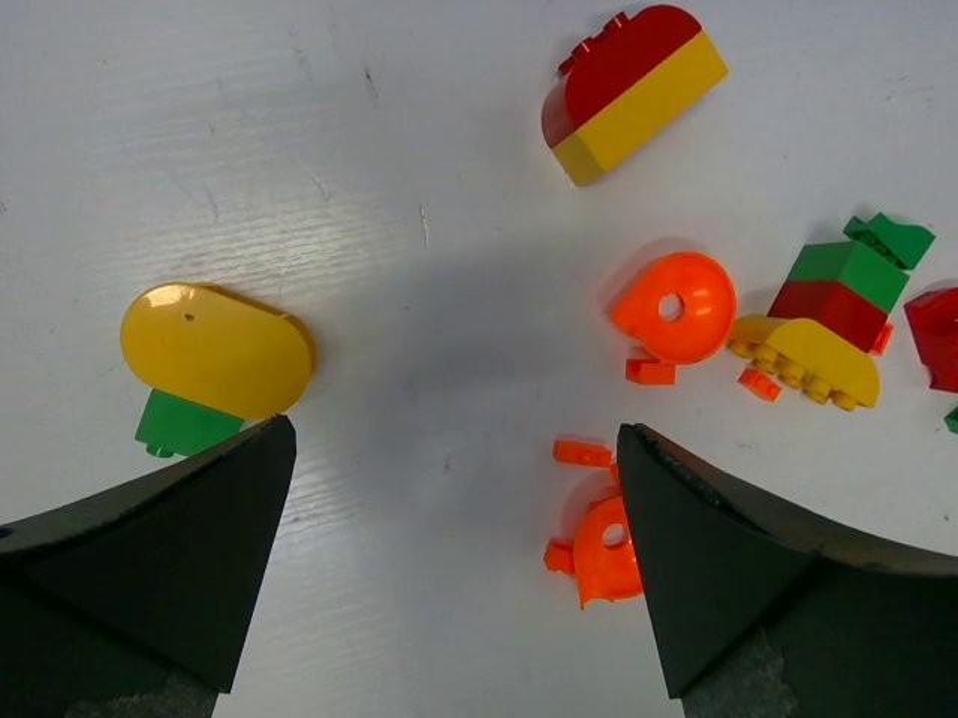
If the frame were rotated by one half-turn, where would the green lego brick at [181, 427] sit relative to the red-and-yellow block at [633, 75], right or left? Right.
Would the red-and-yellow block at [633, 75] be cut away before the middle if you cropped the photo bit by bit from its left side? No.
Along the image's horizontal, which way should someone push the small green brick at [903, 246] to move it toward the green lego brick at [181, 427], left or right? Left.
Dragging the small green brick at [903, 246] to the right in the image: toward the centre or away from the centre? Away from the centre.
